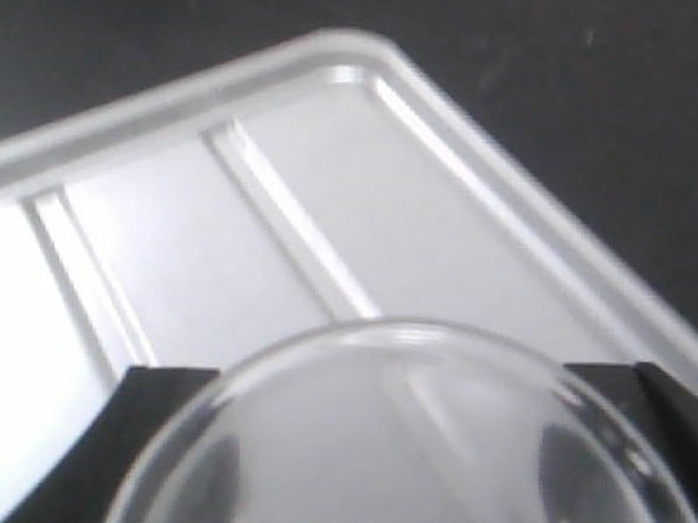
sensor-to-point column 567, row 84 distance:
24.4 centimeters.
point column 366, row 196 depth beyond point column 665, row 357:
3.0 centimeters.
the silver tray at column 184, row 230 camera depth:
20.8 centimeters.
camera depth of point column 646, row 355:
18.3 centimeters.
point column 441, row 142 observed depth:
22.4 centimeters.
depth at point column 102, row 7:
27.8 centimeters.
